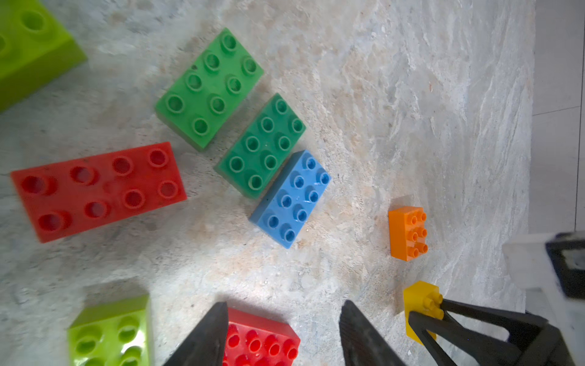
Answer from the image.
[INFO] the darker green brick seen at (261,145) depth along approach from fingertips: 3 inches
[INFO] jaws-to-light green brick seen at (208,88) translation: Left: 2 inches, then up: 3 inches, then forward: 3 inches
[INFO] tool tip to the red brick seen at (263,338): 3 inches
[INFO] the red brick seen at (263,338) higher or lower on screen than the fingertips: Lower
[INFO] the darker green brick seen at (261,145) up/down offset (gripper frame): Up: 2 inches
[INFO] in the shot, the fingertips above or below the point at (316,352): Above
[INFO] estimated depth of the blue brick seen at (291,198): 5 inches
